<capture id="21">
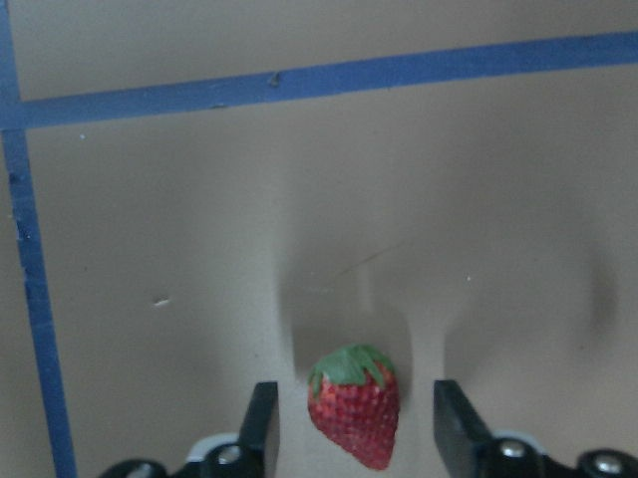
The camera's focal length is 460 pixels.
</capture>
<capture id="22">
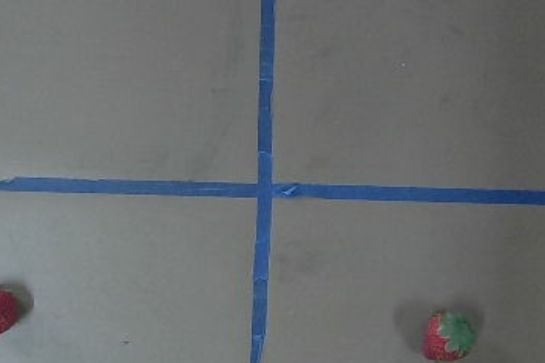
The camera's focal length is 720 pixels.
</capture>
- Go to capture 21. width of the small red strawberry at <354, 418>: 31 mm
